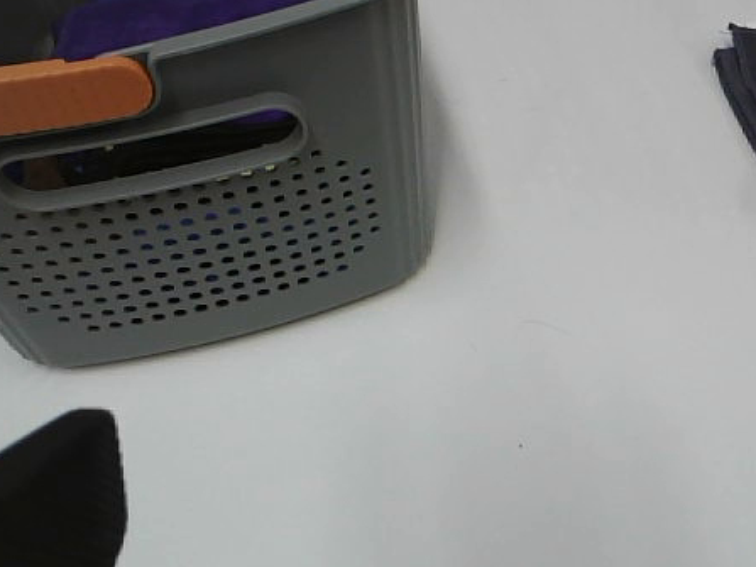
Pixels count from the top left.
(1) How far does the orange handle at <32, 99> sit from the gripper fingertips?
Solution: approx. 236 millimeters
